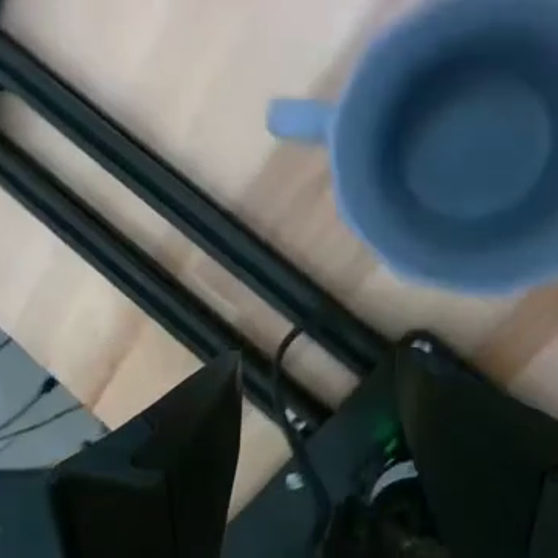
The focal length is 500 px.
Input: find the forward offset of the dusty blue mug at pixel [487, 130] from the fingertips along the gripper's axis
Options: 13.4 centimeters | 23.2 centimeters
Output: 13.4 centimeters
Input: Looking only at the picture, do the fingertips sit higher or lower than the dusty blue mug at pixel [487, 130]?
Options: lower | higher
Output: lower
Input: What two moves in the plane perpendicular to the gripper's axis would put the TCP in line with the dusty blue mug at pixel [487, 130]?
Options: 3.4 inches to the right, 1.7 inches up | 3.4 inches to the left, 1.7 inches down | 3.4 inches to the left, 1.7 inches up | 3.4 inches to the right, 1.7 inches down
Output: 3.4 inches to the right, 1.7 inches up
